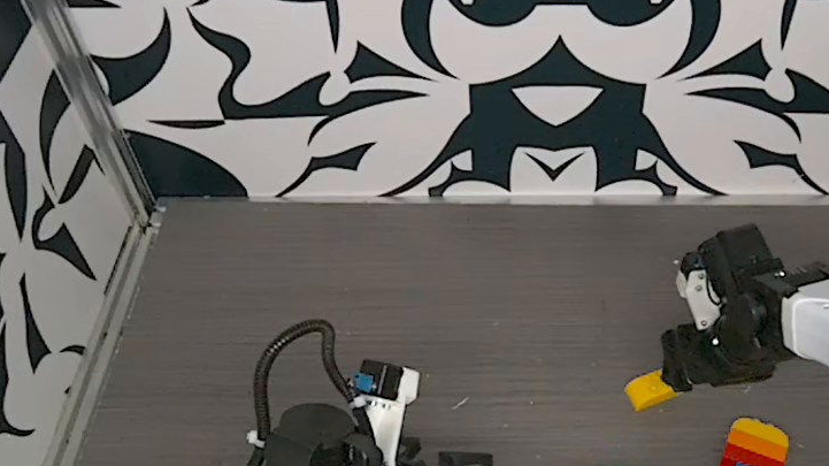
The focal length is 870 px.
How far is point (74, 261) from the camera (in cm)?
111.0
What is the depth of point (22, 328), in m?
1.00
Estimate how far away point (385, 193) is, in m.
1.27
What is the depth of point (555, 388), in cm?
103.5
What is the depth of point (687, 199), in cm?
126.7
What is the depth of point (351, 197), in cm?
126.6
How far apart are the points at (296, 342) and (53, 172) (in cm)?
61.3
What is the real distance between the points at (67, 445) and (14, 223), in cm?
27.1
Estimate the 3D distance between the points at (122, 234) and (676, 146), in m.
0.81
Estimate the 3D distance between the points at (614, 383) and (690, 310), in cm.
14.6
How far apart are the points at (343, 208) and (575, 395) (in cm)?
44.0
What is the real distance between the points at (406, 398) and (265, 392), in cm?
15.8
